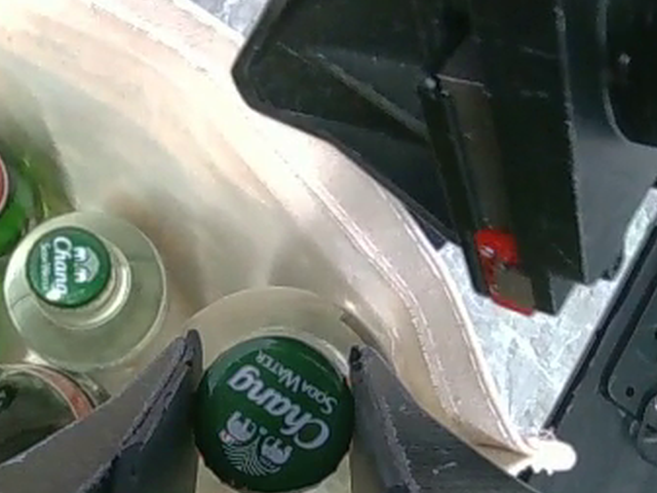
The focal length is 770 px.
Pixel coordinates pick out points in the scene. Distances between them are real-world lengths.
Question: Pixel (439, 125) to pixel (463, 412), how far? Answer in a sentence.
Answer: A string stretched from pixel (439, 125) to pixel (463, 412) would measure 107 millimetres.

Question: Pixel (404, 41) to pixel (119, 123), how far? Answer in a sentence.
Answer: A string stretched from pixel (404, 41) to pixel (119, 123) would measure 149 millimetres.

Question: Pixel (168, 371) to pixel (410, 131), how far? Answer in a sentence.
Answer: A string stretched from pixel (168, 371) to pixel (410, 131) would measure 67 millimetres.

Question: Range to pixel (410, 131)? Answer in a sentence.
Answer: Pixel (410, 131) lies at roughly 153 millimetres from the camera.

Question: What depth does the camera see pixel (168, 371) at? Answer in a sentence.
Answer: Pixel (168, 371) has a depth from the camera of 127 millimetres.

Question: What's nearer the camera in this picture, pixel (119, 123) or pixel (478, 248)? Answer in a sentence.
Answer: When pixel (119, 123) and pixel (478, 248) are compared by distance to the camera, the closer is pixel (478, 248).

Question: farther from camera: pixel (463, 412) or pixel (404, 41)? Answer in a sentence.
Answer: Measured from the camera, the farther of pixel (463, 412) and pixel (404, 41) is pixel (463, 412).

